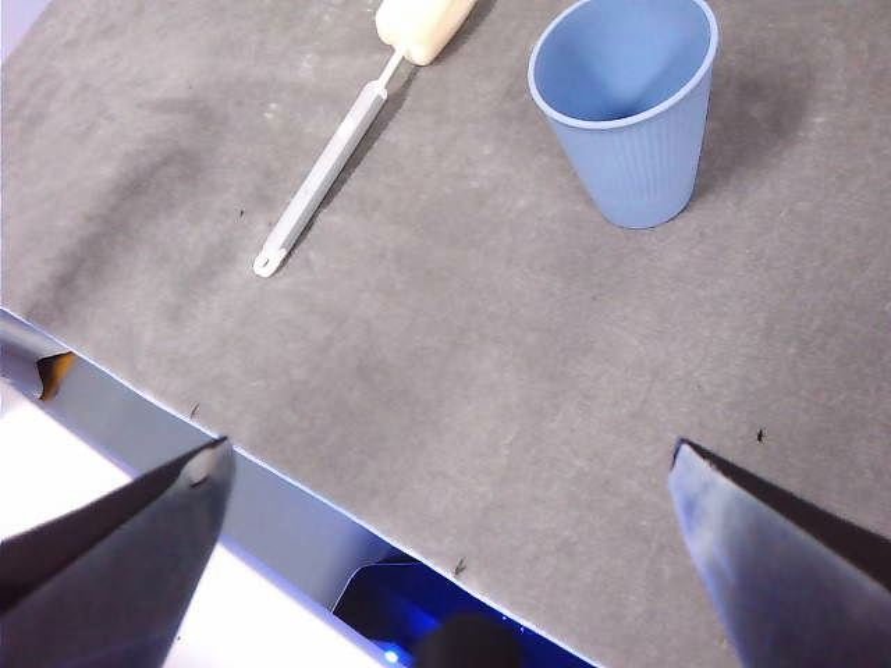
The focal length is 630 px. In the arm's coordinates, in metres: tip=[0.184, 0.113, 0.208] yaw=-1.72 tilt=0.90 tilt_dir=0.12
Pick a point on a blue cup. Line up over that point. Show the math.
Blue cup: at (620, 68)
Going straight down, the gripper lands at: (584, 571)
Gap right in the image ≈ 0.050 m
Gap up in the image ≈ 0.232 m
Image right, in the arm's axes = (cos(yaw), sin(yaw)) = (cos(-1.72), sin(-1.72)) = (-0.149, -0.989)
Image up, in the arm's axes = (-sin(yaw), cos(yaw)) = (0.989, -0.149)
Move = gap right × image right + gap up × image up = 0.050 × (-0.149, -0.989) + 0.232 × (0.989, -0.149) = (0.222, -0.084) m
Goal = tip + move = (0.184, 0.113) + (0.222, -0.084) = (0.406, 0.029) m
Length of the move = √(0.222² + (-0.084)²) = 0.237 m
Already lined up (within 0.02 m)? 0.237 ≥ 0.02, so no
